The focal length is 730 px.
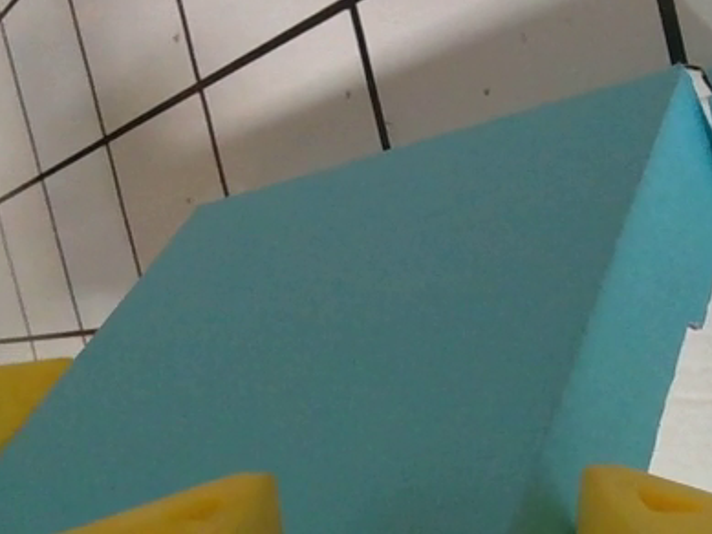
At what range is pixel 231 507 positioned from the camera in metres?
0.082

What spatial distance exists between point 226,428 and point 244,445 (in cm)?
1.1

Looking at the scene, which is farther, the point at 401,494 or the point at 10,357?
the point at 10,357

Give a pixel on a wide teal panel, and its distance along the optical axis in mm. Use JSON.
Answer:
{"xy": [376, 326], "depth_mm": 168}

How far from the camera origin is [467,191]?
0.624 feet

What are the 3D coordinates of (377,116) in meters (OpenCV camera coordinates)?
(0.008, -0.050, 0.236)

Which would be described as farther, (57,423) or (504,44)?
(57,423)

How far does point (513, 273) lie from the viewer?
6.07 inches

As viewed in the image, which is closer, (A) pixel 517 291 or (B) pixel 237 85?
(A) pixel 517 291

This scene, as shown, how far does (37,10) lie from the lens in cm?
41.1

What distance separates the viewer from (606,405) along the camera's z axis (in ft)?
0.420

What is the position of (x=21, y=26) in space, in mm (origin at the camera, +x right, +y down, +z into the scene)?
(-196, -142, 433)

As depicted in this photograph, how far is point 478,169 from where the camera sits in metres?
0.195

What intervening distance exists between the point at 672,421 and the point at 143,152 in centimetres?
27.2

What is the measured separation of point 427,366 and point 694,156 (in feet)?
0.259

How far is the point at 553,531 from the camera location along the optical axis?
11.1 centimetres

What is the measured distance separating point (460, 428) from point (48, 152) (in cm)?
38.6

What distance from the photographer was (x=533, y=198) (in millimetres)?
171
